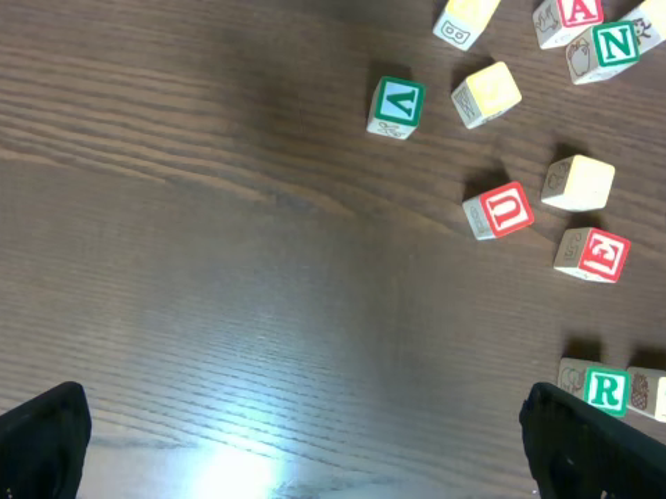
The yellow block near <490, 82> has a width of 28 millimeters.
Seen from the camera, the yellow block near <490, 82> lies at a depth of 300 millimeters.
